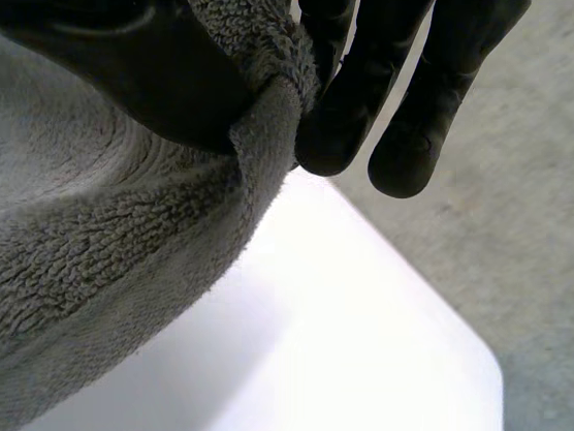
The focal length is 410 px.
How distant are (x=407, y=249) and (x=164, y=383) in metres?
0.482

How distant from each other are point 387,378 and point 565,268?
327mm

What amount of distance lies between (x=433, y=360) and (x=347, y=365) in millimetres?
171

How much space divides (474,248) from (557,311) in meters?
0.143

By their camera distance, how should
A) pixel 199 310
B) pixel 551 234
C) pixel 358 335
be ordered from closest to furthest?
pixel 199 310 → pixel 358 335 → pixel 551 234

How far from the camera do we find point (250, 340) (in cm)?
37.7

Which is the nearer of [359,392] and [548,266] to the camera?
[359,392]

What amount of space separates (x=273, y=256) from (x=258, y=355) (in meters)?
0.135

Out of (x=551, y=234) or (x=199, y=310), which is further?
(x=551, y=234)

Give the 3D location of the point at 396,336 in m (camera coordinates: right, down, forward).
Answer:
(0.139, 0.153, 0.525)

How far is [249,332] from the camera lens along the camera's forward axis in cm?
38.4

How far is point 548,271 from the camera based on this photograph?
0.597 metres

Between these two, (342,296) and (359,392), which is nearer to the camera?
(359,392)

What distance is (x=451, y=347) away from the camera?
59.2 cm

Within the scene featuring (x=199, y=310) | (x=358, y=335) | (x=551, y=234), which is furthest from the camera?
(x=551, y=234)

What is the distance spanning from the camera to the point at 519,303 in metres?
0.629

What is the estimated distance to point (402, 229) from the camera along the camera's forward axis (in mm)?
677

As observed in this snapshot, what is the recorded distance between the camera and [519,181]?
578mm

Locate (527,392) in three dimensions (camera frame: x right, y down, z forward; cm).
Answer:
(38.0, 28.0, 66.6)

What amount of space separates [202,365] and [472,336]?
49.0 cm

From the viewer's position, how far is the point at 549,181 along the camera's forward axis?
563 millimetres

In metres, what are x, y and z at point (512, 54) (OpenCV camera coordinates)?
(0.297, -0.212, 0.536)

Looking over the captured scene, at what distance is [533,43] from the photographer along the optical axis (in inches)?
20.56
